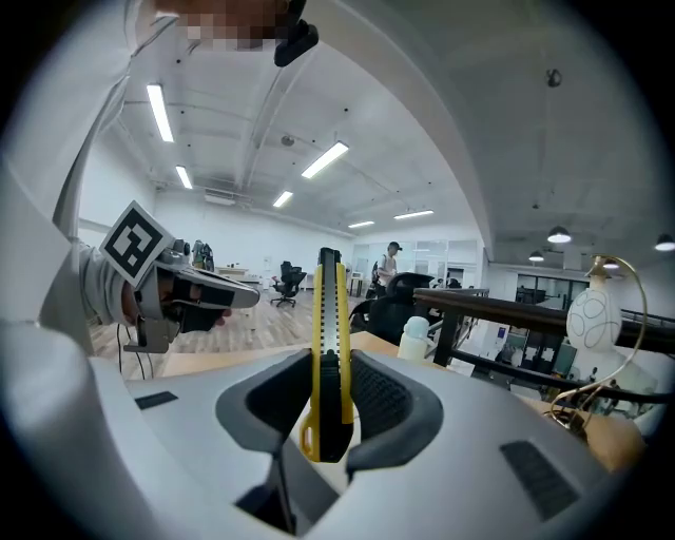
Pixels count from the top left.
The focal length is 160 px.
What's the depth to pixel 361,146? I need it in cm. The camera sees pixel 361,146 at a depth of 268.8 cm.
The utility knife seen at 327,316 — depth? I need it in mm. Looking through the camera, the utility knife seen at 327,316 is about 113 mm away.
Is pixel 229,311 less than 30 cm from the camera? Yes.
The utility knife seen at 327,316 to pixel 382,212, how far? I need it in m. The utility knife seen at 327,316 and pixel 382,212 are 6.088 m apart.
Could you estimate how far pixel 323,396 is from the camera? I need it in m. The z-distance from the camera to pixel 323,396 is 0.092 m.
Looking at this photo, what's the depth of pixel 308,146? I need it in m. The camera is separated from pixel 308,146 by 2.725 m.
